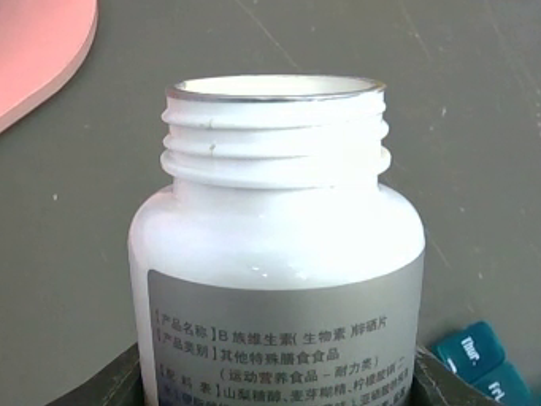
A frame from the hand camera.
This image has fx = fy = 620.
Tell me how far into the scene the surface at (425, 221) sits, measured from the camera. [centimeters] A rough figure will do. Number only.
42

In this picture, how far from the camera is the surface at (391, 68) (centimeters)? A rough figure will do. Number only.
47

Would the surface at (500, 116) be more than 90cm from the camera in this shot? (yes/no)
No

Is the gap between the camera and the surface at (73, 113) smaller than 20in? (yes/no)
Yes

